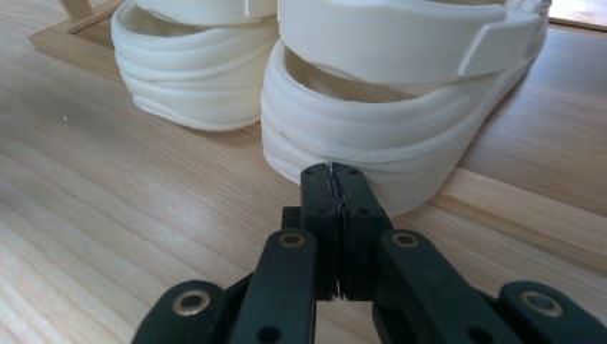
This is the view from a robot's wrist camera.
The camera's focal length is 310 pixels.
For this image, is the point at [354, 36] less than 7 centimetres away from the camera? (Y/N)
N
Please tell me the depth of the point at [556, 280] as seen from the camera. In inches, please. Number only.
4.9
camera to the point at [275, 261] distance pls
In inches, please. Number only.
2.6
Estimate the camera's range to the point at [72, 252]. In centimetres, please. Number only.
13.8
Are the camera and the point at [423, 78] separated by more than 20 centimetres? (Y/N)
N
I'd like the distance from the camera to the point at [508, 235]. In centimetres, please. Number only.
13.7
